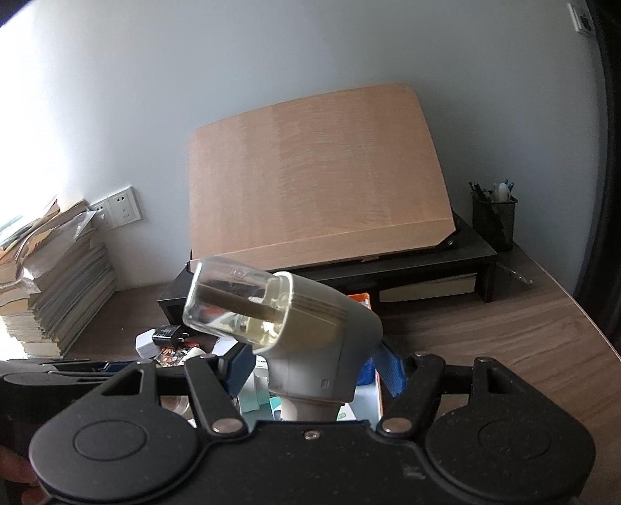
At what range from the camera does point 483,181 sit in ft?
1.590

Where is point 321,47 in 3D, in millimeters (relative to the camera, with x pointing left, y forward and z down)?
(-15, 398, -395)

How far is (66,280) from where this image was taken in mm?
479

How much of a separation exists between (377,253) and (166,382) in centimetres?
32.0

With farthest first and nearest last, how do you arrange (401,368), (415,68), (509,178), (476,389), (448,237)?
(509,178)
(415,68)
(448,237)
(401,368)
(476,389)

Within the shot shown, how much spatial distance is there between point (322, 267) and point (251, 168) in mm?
191

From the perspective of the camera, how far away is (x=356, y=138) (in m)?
0.397

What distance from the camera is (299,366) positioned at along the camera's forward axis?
10.6cm

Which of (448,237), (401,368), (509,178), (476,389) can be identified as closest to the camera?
(476,389)

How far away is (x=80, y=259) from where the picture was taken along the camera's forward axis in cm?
54.7

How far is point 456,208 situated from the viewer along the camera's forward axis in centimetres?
51.5

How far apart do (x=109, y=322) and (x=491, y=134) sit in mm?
901

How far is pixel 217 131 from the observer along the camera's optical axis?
44.1 centimetres

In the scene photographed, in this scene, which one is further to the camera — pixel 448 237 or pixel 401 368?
pixel 448 237

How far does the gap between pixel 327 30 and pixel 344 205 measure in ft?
1.099

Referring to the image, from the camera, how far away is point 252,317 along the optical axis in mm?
101

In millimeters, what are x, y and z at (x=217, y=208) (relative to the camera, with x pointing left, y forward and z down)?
(149, 429, -99)

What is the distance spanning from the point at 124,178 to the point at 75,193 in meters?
0.202

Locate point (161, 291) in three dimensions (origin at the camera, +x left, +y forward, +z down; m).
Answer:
(0.356, 0.614, 0.047)

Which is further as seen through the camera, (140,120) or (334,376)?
(140,120)

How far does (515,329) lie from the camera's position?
0.995 ft

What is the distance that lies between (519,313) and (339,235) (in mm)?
276
